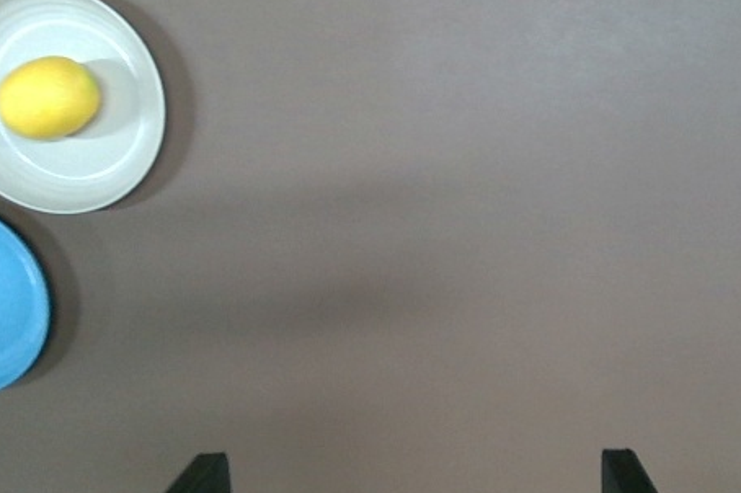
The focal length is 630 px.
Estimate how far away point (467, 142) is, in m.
0.560
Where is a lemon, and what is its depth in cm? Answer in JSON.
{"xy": [51, 95], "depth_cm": 50.1}
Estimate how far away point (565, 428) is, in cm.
60.7
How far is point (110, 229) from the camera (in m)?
0.583
